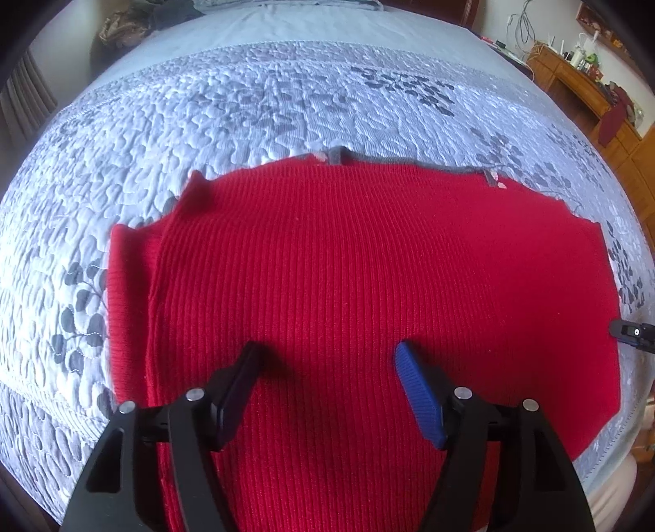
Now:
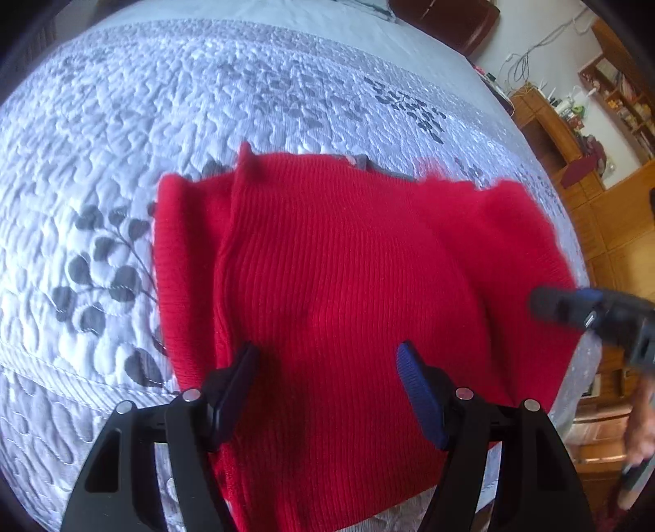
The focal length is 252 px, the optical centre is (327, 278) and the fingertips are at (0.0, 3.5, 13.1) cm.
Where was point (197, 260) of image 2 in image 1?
[135, 306]
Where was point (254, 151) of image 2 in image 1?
[210, 176]
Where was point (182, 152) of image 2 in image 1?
[147, 195]
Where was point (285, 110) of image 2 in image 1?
[254, 123]
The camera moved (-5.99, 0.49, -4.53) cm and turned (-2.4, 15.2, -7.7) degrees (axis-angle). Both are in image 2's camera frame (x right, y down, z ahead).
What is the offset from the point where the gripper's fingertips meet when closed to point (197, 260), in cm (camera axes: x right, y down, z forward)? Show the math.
Same point in image 1: (135, 306)
Lens distortion: too large to triangulate
Estimated depth ~ 11.9 cm
Right of the camera ~ -6.8 cm
Down from the camera ~ -1.0 cm
From the fingertips = (right, down, depth) - fingertips = (-6.8, -1.0, 11.9) - (0.0, 3.5, 13.1) = (-6.8, -4.5, -1.2) cm
If I closed now, would that point be between the fingertips? no
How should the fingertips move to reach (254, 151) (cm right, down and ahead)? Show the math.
Same point in image 1: (210, 176)
Lens distortion: noticeable, but triangulation still works here
With the camera's turn undone = (210, 176) rotated by (2.4, -15.2, 7.7) degrees = (131, 121)
Disparity in x = 131 - 254 = -123 px
Pixels from centre = 131 - 327 = -196 px
Depth = (focal length * move right - pixels from centre * move ahead) / disparity = (252 * (-5.99) - (-196) * (-4.53)) / (-123) = (-1509.48 - 887.88) / (-123) = -2397.36 / (-123) = 19.5 cm
Right of the camera ~ -6.4 cm
Down from the camera ~ -11.2 cm
From the fingertips = (right, down, depth) - fingertips = (-6.4, -11.2, 19.5) - (0.0, 3.5, 13.1) = (-6.4, -14.7, 6.4) cm
If I closed now, would that point be between the fingertips? no
